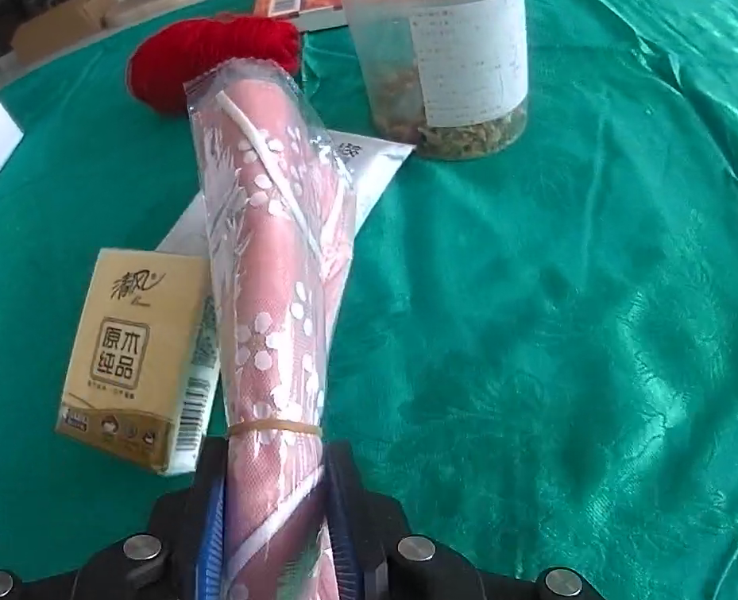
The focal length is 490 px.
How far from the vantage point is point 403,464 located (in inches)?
5.79

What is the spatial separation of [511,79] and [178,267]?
0.16 m

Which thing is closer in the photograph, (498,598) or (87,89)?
(498,598)

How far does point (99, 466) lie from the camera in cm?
15.9

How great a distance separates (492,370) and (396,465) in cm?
4.5

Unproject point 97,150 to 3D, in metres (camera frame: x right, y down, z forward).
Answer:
(-0.186, -0.109, 0.295)

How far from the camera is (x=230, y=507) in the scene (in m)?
0.09

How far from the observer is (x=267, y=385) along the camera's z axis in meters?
0.10

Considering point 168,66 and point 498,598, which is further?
point 168,66

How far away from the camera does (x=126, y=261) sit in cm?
15.9

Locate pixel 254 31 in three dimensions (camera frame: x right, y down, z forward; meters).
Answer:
(-0.058, -0.155, 0.245)

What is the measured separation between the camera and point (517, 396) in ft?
0.51

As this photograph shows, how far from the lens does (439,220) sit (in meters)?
0.20

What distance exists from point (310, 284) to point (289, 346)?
17 mm

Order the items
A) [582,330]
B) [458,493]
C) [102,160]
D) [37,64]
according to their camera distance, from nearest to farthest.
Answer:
[458,493]
[582,330]
[102,160]
[37,64]

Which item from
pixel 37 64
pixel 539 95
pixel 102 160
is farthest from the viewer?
pixel 37 64

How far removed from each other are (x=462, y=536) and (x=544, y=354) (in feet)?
0.22

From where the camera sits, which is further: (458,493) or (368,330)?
(368,330)

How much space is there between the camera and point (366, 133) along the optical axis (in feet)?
0.79

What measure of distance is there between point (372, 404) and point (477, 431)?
3.6 centimetres

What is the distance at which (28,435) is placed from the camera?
17.1 centimetres

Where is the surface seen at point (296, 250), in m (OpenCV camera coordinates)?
(-0.017, -0.012, 0.115)

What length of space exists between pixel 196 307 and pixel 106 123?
259 mm
